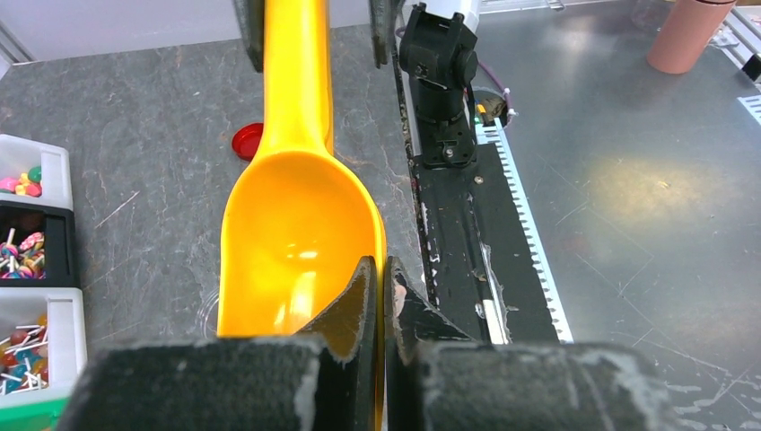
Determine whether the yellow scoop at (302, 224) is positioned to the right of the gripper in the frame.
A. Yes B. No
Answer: B
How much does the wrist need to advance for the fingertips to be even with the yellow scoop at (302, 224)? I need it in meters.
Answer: 0.016 meters
